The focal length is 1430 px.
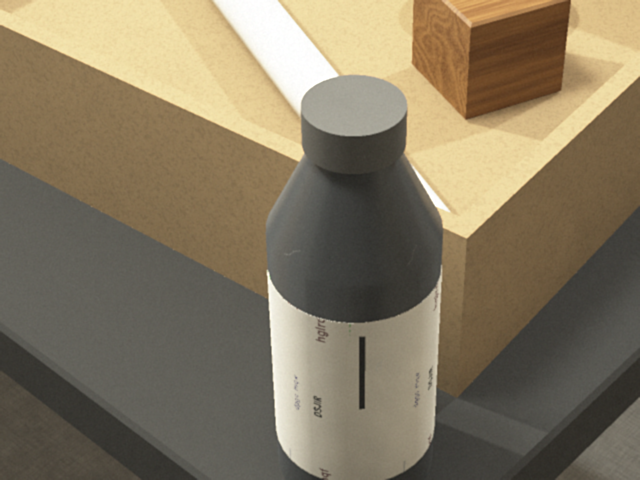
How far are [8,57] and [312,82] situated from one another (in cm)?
12.9

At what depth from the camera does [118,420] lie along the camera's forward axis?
0.512 meters

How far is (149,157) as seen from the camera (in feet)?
1.820

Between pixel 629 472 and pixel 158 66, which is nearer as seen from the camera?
pixel 158 66

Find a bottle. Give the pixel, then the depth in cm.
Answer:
(354,292), 41.0 cm

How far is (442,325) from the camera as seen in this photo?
19.55 inches

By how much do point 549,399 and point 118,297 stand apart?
6.71 inches

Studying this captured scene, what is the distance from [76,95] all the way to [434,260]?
0.665 ft

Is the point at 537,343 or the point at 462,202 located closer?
the point at 537,343

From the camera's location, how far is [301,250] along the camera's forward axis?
0.412m

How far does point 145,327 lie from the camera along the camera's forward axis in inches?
21.43

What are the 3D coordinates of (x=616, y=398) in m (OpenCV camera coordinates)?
(0.110, 0.059, 0.531)

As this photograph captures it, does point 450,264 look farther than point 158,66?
No

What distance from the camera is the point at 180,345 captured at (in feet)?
1.760

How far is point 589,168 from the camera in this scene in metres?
0.530

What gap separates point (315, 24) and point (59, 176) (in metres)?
0.165

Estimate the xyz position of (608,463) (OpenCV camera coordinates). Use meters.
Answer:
(0.307, 0.238, 1.523)

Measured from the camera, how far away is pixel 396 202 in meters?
0.407
